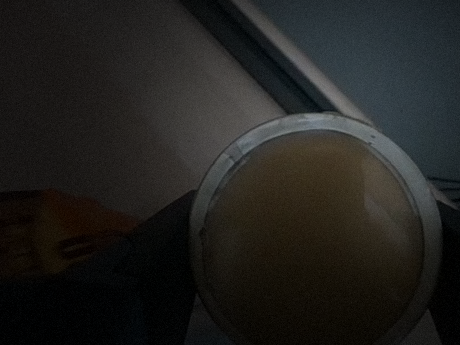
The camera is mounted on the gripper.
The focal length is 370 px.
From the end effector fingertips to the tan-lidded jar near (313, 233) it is 1.1 inches.
